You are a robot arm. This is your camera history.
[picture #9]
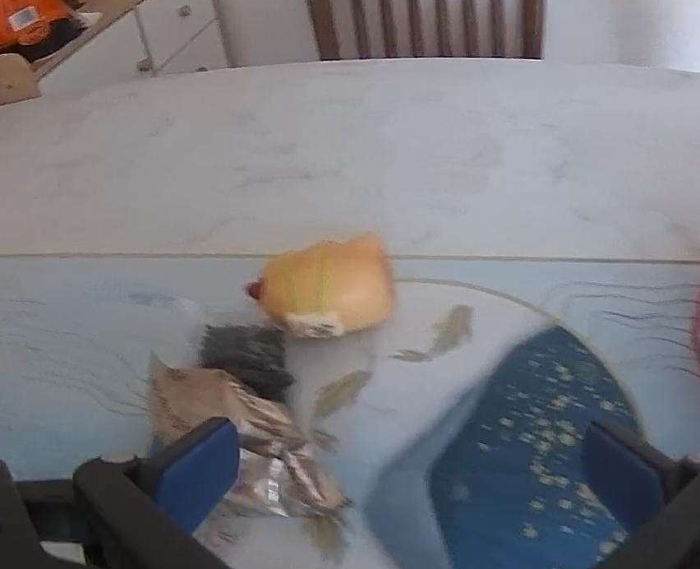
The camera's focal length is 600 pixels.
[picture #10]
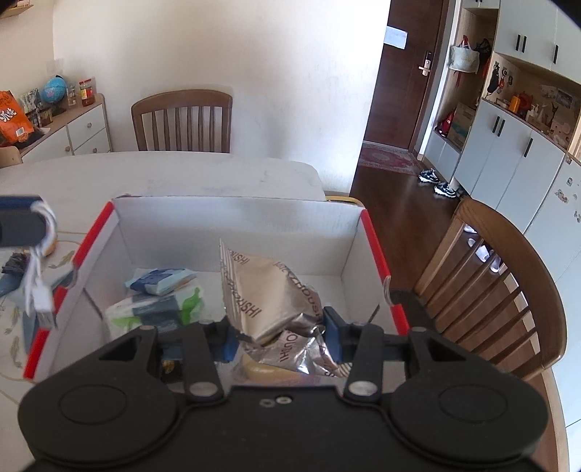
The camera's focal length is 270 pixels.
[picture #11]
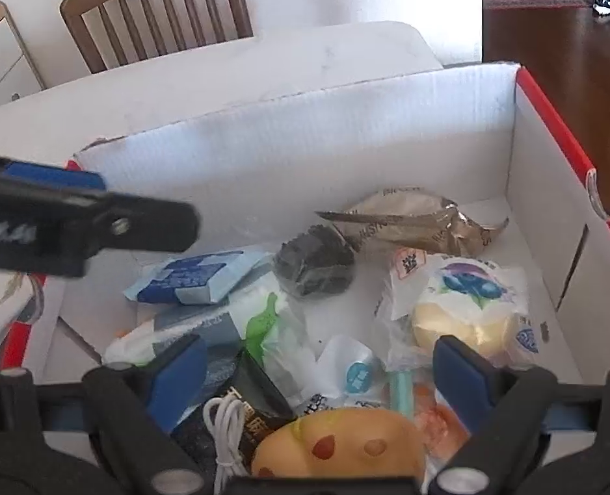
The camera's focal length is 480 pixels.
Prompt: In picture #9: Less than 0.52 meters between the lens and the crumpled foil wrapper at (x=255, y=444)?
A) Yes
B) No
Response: A) Yes

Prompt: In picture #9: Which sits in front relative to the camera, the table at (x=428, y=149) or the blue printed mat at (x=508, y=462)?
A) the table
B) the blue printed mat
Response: B) the blue printed mat

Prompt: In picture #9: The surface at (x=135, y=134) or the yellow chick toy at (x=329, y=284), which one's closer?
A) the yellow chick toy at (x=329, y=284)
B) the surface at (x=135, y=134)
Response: A) the yellow chick toy at (x=329, y=284)

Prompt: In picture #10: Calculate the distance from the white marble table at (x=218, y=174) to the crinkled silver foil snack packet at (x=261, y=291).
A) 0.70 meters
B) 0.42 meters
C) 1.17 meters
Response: B) 0.42 meters

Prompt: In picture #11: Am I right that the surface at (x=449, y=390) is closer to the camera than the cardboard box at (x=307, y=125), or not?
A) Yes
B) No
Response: A) Yes

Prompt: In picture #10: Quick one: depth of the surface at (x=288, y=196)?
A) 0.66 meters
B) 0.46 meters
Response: B) 0.46 meters

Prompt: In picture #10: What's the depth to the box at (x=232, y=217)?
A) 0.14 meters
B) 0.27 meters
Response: B) 0.27 meters

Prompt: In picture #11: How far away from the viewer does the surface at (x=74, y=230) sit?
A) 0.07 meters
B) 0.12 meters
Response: B) 0.12 meters

